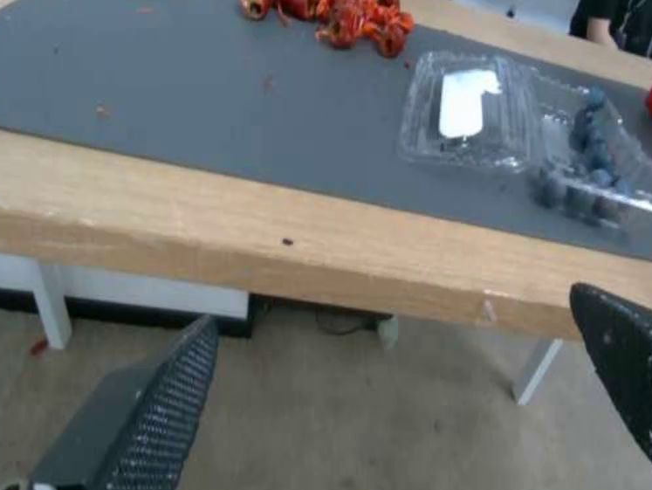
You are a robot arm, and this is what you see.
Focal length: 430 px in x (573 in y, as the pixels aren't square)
### is pixel [43, 161] further away than 200 mm from cam
Answer yes or no.
yes

### How far from pixel [433, 186] is pixel [380, 31] in millimeters?
247 mm

### Camera-wise, pixel [164, 463] or pixel [220, 175], which is closer?
pixel [164, 463]

